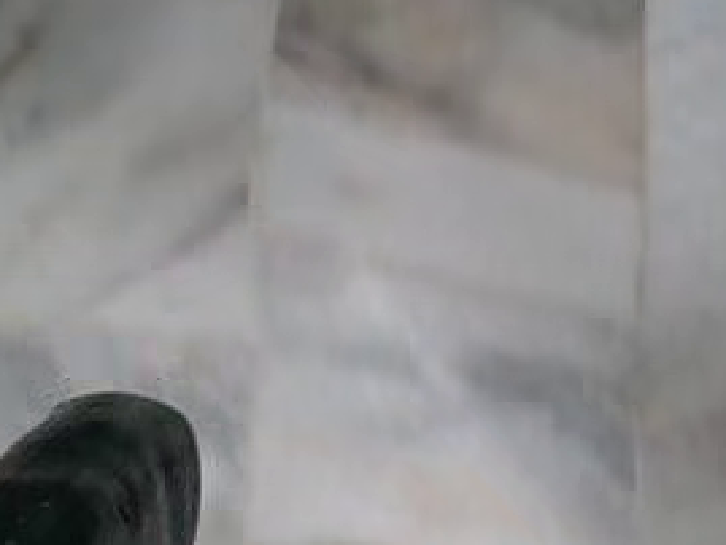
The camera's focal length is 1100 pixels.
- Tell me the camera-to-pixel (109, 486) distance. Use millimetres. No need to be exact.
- 77 millimetres
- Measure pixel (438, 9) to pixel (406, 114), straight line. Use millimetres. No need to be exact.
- 98 millimetres
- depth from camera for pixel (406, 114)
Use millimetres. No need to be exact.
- 856 millimetres
